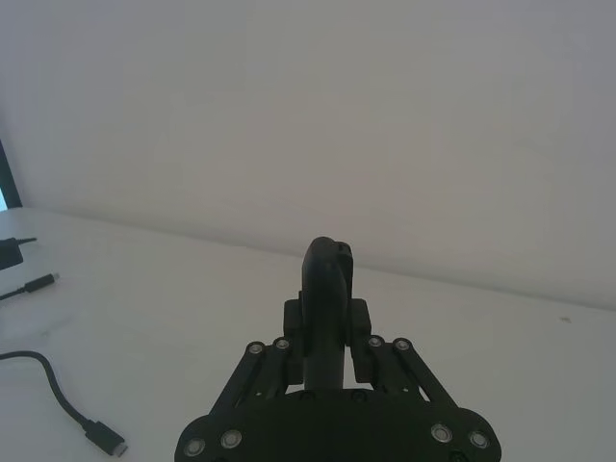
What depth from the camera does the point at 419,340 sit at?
0.352m

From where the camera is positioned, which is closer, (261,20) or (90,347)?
(90,347)

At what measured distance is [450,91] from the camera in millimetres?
382

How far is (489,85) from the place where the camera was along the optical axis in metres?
0.369

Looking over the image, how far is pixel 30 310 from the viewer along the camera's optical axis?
0.408m

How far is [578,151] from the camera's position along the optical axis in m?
0.359

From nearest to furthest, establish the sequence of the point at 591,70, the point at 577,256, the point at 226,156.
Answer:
the point at 591,70
the point at 577,256
the point at 226,156

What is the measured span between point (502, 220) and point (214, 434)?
392mm

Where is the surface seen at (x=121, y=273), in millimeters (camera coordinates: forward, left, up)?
(466, 228, -53)

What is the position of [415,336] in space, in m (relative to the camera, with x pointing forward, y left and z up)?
(0.356, -0.103, -0.099)

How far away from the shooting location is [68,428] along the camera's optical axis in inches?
10.82

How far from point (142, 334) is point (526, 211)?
0.406 metres

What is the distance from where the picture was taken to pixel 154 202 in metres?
0.597

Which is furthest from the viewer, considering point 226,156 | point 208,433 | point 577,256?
point 226,156

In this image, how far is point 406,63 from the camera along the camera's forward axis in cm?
38.6

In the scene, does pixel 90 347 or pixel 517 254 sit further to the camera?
pixel 517 254

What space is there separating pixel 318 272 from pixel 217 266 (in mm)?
337

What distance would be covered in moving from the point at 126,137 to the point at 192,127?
0.126 m

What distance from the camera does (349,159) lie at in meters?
0.447

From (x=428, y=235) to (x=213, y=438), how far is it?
39.1cm

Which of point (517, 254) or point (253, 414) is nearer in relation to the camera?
point (253, 414)

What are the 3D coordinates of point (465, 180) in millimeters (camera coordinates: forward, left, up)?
(403, -170, 54)

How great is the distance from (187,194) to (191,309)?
229mm
